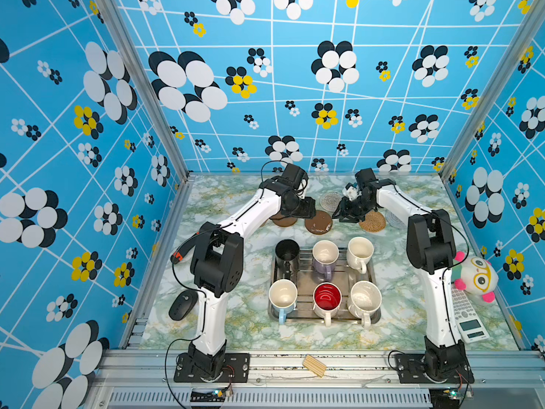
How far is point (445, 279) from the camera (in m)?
0.629
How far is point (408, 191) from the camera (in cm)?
117.6
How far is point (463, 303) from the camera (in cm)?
84.9
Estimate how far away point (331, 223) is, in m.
1.051
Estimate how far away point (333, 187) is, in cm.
118.9
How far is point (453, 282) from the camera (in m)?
0.878
